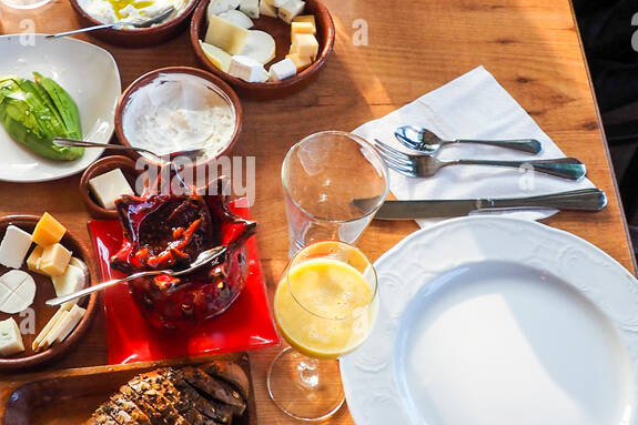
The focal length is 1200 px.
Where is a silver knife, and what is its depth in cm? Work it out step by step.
Location: (489, 205)
Opposite edges: (378, 212), (607, 199)
Size in pixels = sqrt((607 - 378)^2 + (212 - 199)^2) = 229 px
True size: about 20.0 cm
Depth = focal length * true size / size in pixels = 1200 * 20.0 / 229 = 104.8 cm
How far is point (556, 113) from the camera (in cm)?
111.6
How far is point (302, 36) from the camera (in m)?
1.115
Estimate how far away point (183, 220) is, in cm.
98.2
